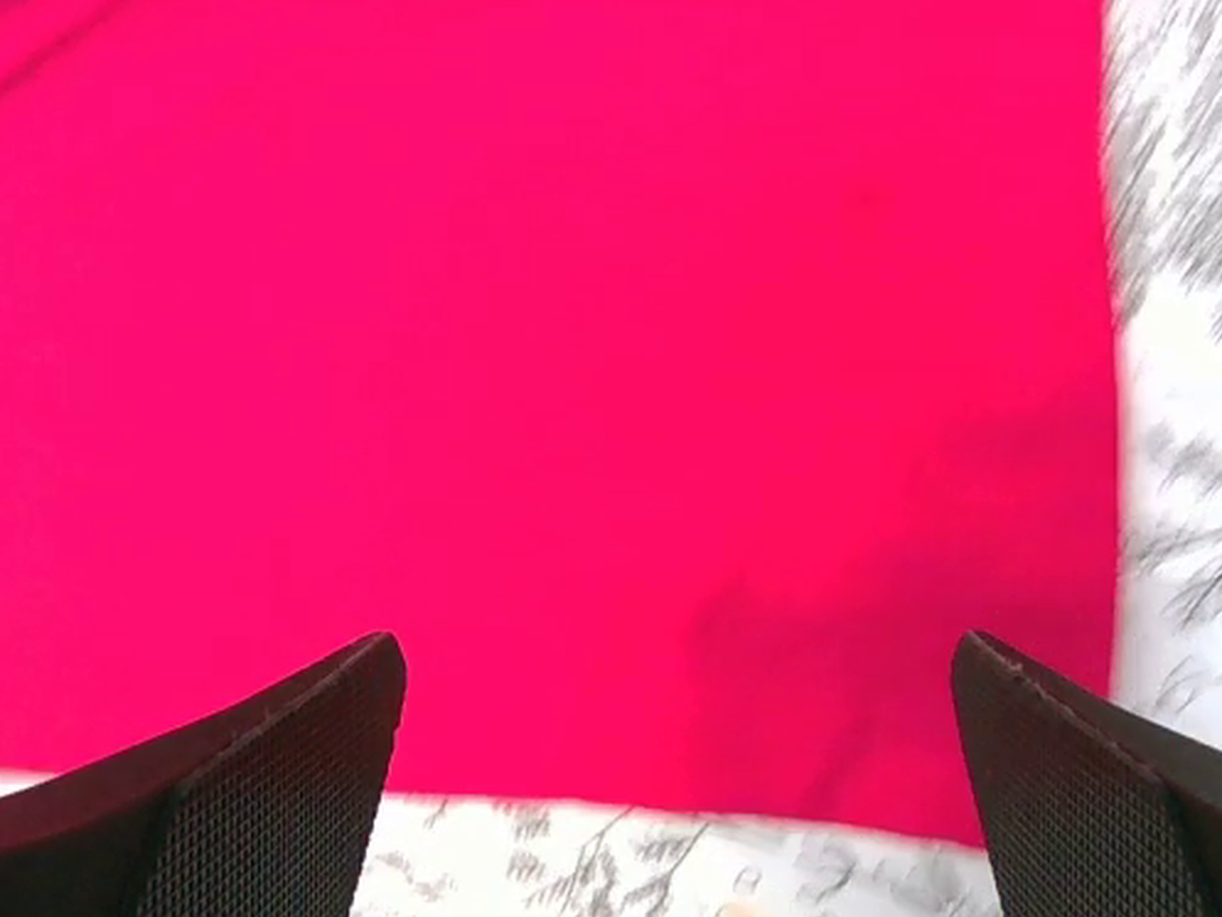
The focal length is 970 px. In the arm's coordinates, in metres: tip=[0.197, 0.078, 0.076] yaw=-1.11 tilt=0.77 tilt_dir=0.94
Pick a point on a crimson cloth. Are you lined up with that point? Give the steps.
Crimson cloth: pixel (603, 310)
Spot straight below the gripper: (803, 560)
Gap right in the image: about -0.046 m
Gap up in the image: about 0.053 m
Image right, in the arm's axes = (cos(yaw), sin(yaw)) = (cos(-1.11), sin(-1.11)) = (0.445, -0.896)
Image up, in the arm's axes = (-sin(yaw), cos(yaw)) = (0.896, 0.445)
Move = gap right * image right + gap up * image up = -0.046 * (0.445, -0.896) + 0.053 * (0.896, 0.445) = (0.027, 0.065) m
New position = tip + move = (0.197, 0.078) + (0.027, 0.065) = (0.224, 0.143) m
Distance to move = sqrt(0.027^2 + 0.065^2) = 0.070 m
Lined up (within 0.02 m)? 0.070 >= 0.02, so no
